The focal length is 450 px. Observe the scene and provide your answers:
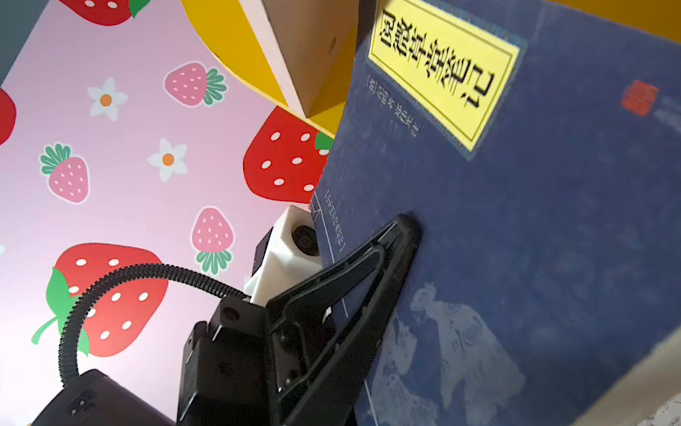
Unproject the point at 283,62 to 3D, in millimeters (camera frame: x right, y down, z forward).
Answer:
(-24, -60, 199)

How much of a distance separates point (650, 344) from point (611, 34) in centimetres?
6.3

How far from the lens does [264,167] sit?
71.4cm

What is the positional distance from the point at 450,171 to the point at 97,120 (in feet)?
2.378

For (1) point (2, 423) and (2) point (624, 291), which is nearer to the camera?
(2) point (624, 291)

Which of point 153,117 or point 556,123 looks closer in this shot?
point 556,123

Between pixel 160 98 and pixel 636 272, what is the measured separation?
750 mm

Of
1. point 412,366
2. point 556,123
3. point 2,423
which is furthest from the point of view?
point 2,423

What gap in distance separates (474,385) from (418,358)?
0.94 inches

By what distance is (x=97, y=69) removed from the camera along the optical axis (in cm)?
73.4

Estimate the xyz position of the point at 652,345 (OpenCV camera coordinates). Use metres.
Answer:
(0.057, 0.023, 0.078)

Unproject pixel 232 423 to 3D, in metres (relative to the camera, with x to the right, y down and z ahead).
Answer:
(-0.039, 0.072, 0.161)

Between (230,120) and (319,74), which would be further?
(230,120)

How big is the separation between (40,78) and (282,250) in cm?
69.6

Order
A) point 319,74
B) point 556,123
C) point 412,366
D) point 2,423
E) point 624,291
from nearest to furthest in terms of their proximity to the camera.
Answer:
point 624,291 → point 556,123 → point 412,366 → point 319,74 → point 2,423

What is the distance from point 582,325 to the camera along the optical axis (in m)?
0.091

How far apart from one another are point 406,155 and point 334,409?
3.58 inches

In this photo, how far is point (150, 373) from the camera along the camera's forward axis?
2.252 feet

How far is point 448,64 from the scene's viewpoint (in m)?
0.155

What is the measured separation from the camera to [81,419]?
202 mm

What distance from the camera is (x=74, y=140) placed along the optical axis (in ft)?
2.372

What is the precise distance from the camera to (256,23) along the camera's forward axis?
6.78 inches

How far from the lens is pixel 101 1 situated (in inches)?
29.30
